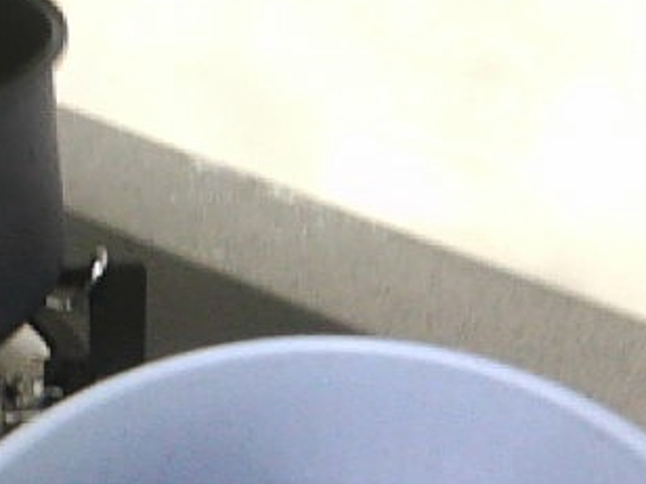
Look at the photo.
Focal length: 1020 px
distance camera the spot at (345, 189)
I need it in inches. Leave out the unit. 21.5
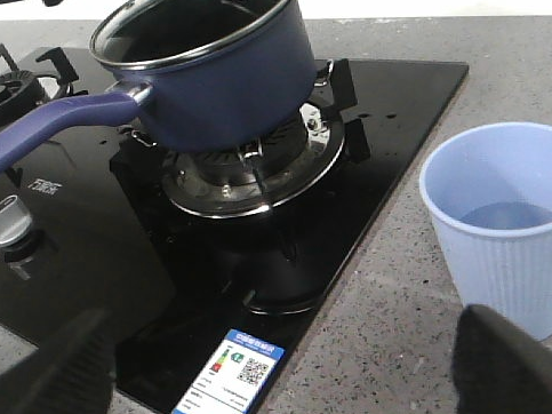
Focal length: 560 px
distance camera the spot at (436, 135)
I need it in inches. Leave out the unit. 18.7
